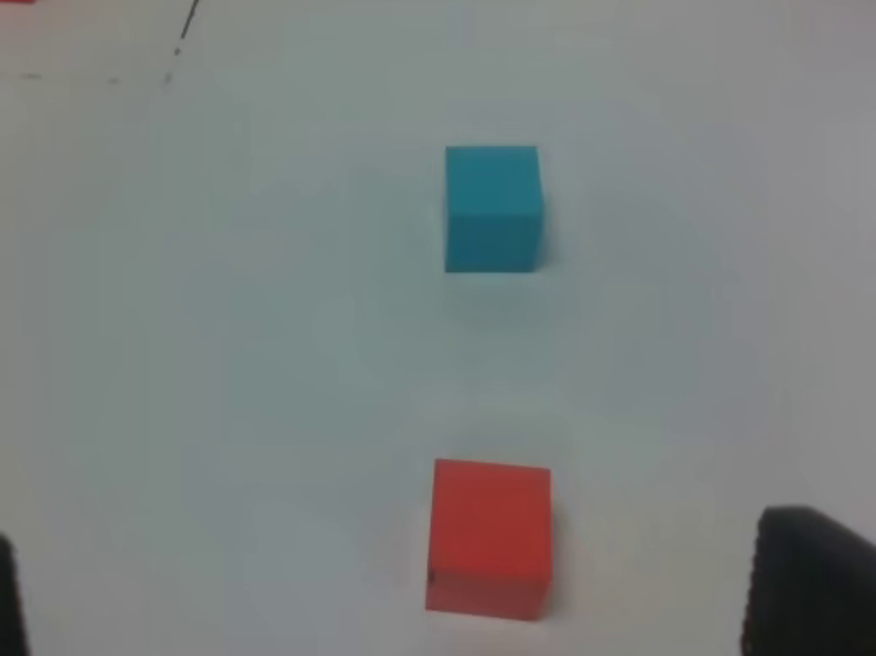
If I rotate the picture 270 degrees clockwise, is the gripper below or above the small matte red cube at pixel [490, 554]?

Below

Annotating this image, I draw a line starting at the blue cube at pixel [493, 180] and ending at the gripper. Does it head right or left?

Left

